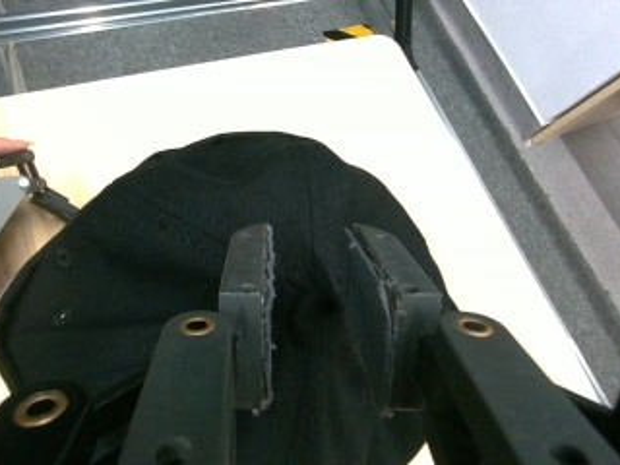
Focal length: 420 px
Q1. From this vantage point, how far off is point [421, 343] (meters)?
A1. 0.075 meters

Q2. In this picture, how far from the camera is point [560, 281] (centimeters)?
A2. 129.4 centimeters

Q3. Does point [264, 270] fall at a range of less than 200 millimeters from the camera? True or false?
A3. true

